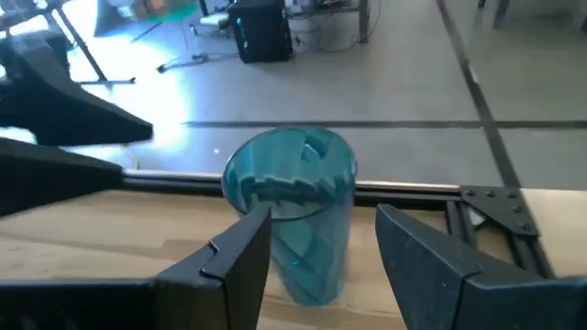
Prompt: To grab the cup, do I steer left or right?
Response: left

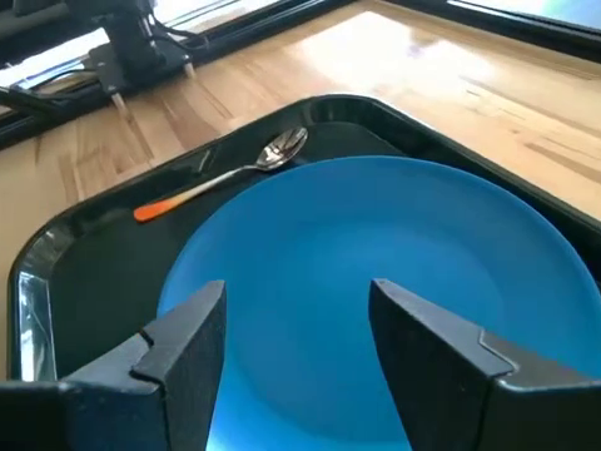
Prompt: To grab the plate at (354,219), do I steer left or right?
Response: right

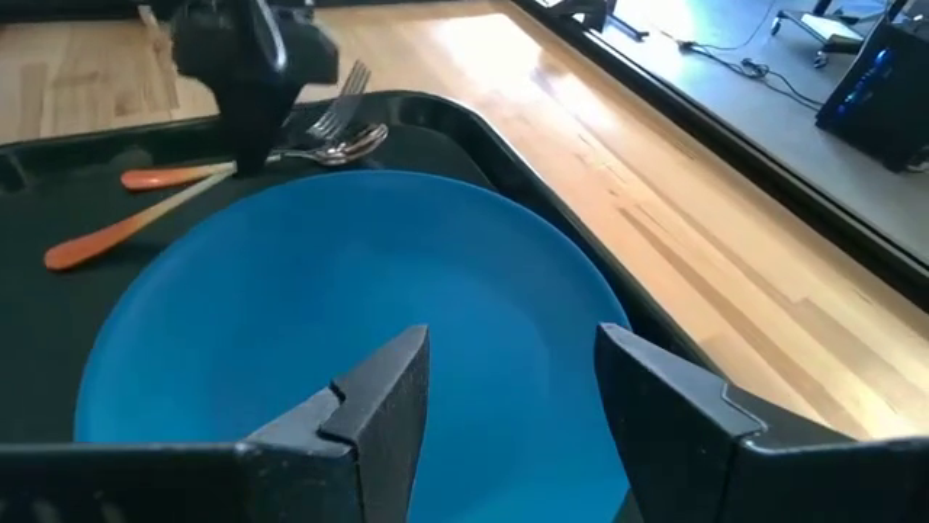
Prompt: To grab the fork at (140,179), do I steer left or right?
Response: left

